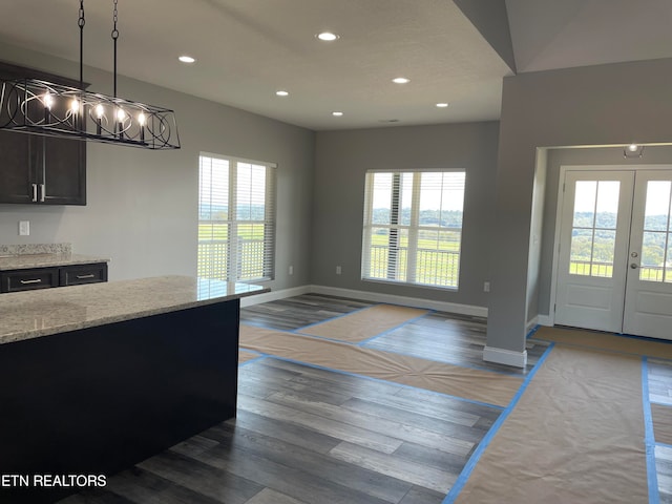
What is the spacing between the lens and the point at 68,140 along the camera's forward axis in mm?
4078

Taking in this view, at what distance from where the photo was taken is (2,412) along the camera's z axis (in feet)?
6.61

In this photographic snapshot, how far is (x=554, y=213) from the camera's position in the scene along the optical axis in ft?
20.0

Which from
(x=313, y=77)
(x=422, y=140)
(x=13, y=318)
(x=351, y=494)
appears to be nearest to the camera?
(x=13, y=318)

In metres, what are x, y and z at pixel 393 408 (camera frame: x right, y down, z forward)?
(0.41, 1.13, 3.49)

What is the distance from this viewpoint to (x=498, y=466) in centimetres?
273

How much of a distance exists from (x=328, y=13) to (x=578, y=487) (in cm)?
307

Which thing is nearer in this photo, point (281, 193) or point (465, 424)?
point (465, 424)

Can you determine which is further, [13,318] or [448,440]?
[448,440]

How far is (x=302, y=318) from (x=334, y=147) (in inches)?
118

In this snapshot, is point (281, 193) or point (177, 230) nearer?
point (177, 230)

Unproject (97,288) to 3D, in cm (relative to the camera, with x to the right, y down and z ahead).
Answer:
(-141, 21, 285)

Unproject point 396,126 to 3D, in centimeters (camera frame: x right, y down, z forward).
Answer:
(90, -186, 720)

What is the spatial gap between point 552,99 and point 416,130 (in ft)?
9.69

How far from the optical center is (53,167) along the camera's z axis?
4.02 meters

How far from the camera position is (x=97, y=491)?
2.36m

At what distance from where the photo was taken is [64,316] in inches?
83.4

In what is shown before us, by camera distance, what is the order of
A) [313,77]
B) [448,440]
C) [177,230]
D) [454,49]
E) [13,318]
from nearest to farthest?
[13,318] → [448,440] → [454,49] → [313,77] → [177,230]

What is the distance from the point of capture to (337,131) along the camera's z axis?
774 cm

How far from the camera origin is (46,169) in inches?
156

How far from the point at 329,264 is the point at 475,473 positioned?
217 inches

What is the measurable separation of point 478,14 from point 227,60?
2054 mm

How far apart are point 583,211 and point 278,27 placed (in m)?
4.48
